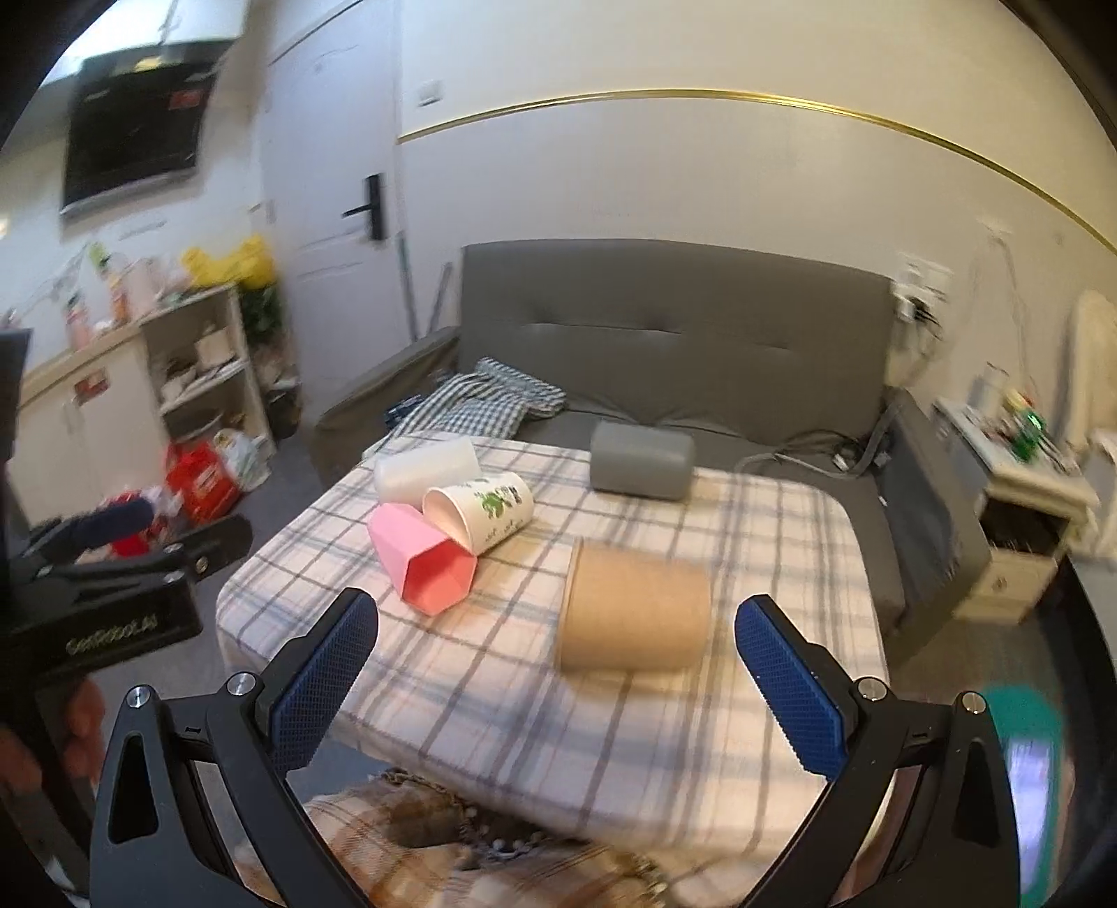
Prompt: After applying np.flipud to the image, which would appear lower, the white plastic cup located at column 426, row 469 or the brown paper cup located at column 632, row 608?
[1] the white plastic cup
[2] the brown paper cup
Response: [1] the white plastic cup

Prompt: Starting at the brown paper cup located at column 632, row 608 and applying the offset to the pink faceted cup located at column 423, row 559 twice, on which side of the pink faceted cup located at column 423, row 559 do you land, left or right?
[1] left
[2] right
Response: [1] left

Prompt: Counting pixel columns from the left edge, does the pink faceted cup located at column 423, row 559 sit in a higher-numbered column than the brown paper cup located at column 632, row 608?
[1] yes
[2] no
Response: [2] no

